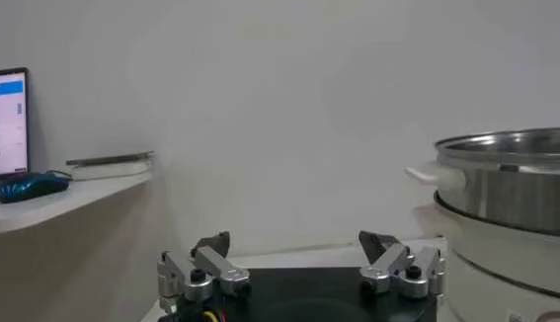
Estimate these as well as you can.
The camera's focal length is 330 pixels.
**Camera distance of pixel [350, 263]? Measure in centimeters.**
It's about 61.6 cm away.

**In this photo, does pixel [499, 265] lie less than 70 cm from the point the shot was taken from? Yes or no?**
Yes

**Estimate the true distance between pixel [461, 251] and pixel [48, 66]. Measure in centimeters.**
The distance is about 79.9 cm.

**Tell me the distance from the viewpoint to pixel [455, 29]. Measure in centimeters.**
It's about 61.7 cm away.

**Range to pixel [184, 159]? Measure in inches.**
That's 26.3 in.

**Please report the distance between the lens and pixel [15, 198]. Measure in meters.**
It's about 0.436 m away.

